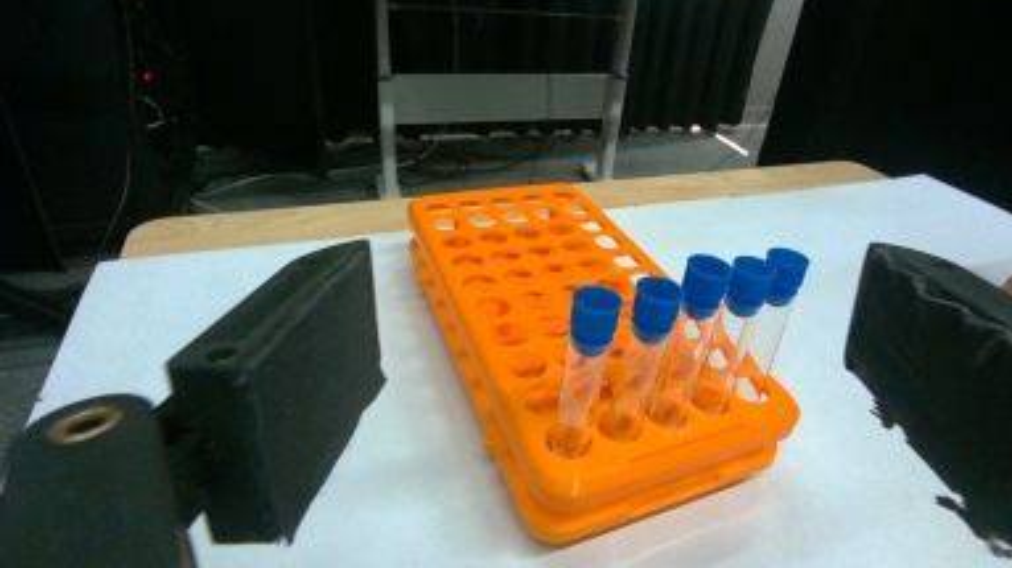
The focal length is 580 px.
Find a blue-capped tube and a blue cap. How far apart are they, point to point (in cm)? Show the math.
Blue-capped tube: pixel (659, 291), depth ≈ 19.8 cm
Blue cap: pixel (595, 302), depth ≈ 19.1 cm
Gap across the image ≈ 2.3 cm
Depth gap = 19.8 - 19.1 = 0.7 cm
Straight-line distance = sqrt(gap across the image^2 + depth gap^2) = sqrt(2.3^2 + 0.7^2) = 2.4 cm
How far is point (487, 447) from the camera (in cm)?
25.2
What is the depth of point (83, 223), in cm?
122.6
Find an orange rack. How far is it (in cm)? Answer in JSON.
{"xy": [511, 244], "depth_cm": 34.4}
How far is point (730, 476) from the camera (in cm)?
25.4
